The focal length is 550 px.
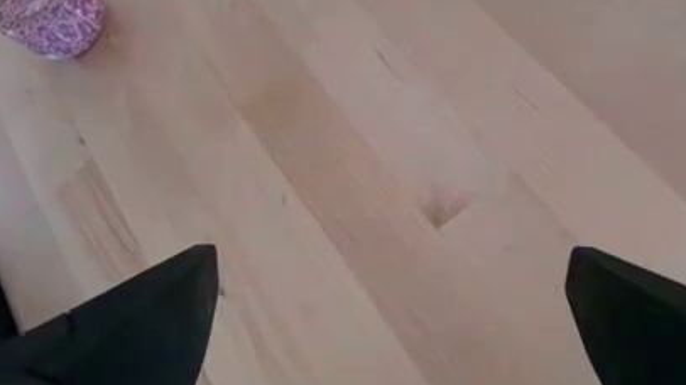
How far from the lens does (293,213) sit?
0.979ft

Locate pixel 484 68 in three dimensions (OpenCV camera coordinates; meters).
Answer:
(0.074, -0.066, 0.287)

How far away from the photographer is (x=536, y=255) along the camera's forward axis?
0.843ft

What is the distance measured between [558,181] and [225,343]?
0.188 meters

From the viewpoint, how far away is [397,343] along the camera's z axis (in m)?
0.266

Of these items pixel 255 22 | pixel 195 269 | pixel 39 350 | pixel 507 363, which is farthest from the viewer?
pixel 255 22

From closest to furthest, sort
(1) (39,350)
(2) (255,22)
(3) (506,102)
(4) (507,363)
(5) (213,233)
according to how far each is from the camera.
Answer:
(1) (39,350)
(4) (507,363)
(3) (506,102)
(5) (213,233)
(2) (255,22)

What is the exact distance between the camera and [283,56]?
32.6 cm

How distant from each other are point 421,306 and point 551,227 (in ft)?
0.237

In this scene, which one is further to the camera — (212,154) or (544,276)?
(212,154)

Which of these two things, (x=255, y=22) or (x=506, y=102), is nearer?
(x=506, y=102)

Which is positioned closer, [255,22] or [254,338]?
[254,338]

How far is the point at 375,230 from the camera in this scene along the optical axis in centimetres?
28.3

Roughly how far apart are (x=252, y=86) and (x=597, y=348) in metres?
0.266

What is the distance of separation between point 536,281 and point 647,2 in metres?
0.152

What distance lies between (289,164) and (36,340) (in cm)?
24.1

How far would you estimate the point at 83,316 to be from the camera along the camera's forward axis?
7.4cm

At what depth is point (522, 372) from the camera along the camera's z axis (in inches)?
9.70

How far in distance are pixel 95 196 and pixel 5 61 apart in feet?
0.478

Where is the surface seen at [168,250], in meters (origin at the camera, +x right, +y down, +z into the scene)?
(-0.100, 0.033, 0.316)

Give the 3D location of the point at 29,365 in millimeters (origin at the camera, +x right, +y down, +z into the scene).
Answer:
(-35, 19, 62)

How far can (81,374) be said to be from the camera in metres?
0.062

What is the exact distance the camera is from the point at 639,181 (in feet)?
0.825
